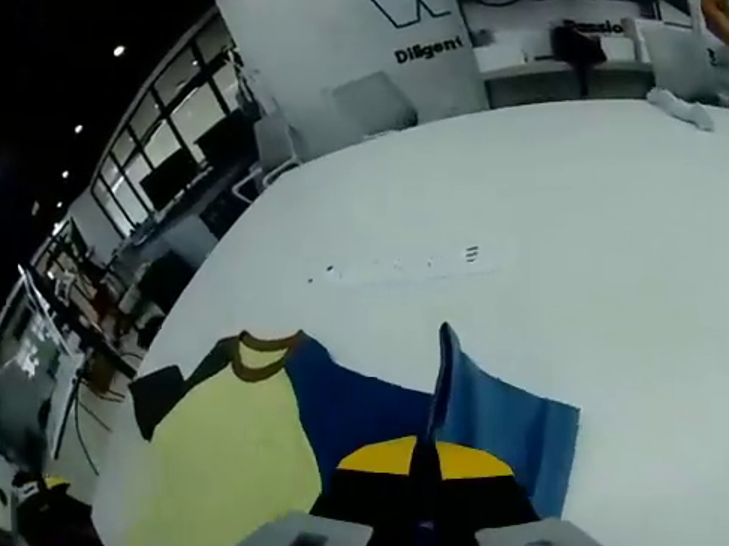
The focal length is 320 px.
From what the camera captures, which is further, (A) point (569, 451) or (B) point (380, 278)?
(B) point (380, 278)

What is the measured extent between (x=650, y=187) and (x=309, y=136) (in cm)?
244.7

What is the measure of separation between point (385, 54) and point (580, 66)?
4.588 feet

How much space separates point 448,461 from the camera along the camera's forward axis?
0.082 meters

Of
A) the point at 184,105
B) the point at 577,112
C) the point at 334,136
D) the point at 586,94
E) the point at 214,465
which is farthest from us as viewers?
the point at 184,105

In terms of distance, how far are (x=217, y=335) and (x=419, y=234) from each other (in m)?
0.356

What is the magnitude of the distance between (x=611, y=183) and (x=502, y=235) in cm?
19.1

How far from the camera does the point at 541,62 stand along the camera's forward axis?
1276mm

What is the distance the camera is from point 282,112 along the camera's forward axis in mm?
1823

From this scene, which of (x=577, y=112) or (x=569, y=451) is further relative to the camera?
(x=577, y=112)

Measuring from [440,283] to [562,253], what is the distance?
5.32 inches

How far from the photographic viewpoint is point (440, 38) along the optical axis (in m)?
1.797

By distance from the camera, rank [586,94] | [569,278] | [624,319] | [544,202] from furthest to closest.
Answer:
[586,94]
[544,202]
[569,278]
[624,319]

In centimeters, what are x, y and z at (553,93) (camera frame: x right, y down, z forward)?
(120.5, -127.2, 161.3)

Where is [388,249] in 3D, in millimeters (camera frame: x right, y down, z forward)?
(32, -32, 421)

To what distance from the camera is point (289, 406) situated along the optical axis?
0.296m

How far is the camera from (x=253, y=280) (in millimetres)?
548

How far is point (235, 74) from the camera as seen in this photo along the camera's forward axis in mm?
1973

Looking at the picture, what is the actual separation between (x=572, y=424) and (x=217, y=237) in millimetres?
2253

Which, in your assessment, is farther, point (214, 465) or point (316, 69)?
point (316, 69)

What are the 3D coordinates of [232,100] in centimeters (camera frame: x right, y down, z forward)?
(-156.1, -193.8, 297.6)

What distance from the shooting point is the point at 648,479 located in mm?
105

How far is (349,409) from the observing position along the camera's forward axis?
10.34 inches
